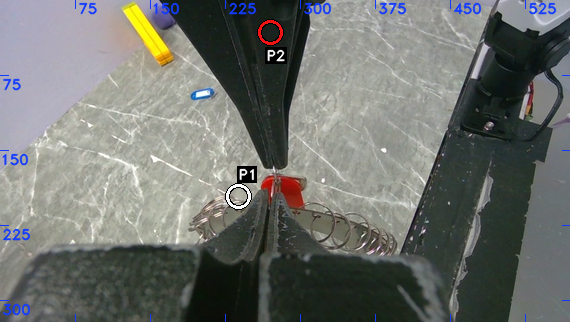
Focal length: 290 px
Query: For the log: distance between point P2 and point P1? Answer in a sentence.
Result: Point P1 lies at a distance from point P2 of about 36.8 cm.
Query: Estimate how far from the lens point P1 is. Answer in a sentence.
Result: The distance between the lens and point P1 is 44.5 cm.
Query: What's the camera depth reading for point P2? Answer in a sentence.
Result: The camera is separated from point P2 by 9.6 cm.
